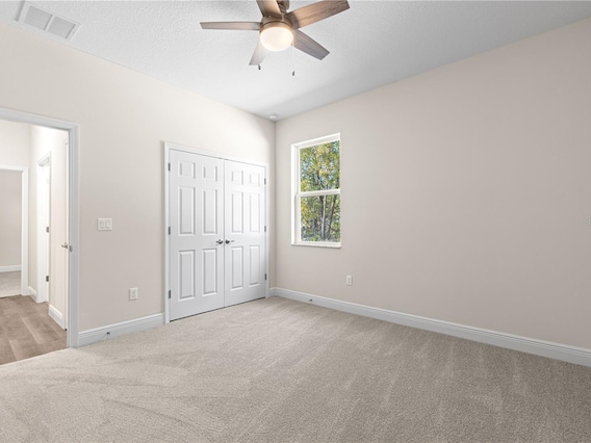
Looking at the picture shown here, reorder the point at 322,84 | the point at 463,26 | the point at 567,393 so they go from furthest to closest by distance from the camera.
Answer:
the point at 322,84 > the point at 463,26 > the point at 567,393

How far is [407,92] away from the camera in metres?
3.57

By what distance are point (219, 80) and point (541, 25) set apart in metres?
3.12

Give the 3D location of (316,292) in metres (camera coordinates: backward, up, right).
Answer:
(-4.46, -1.04, 0.31)

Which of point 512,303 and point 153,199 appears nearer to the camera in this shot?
point 512,303

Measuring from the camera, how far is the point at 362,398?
207cm

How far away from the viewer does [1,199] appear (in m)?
7.50

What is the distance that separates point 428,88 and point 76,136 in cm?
369

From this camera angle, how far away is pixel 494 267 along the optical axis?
300 cm

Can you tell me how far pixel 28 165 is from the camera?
489cm

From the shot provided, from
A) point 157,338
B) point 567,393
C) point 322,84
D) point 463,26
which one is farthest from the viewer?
point 322,84

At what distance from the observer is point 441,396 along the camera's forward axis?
210cm

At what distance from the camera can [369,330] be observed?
3410 mm

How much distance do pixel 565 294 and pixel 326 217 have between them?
2704 millimetres

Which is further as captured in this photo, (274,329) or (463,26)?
(274,329)

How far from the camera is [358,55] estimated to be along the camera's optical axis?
306 cm

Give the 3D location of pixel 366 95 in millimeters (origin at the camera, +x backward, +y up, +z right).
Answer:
(-3932, 1614, 906)

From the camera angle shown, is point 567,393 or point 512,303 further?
point 512,303

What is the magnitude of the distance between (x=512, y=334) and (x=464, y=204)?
129 centimetres

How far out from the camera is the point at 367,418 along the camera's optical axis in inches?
73.5

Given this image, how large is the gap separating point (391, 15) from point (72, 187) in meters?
3.26

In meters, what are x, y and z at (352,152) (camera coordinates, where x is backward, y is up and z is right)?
(-4.07, 0.92, 0.75)

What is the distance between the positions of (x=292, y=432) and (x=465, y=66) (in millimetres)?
3584
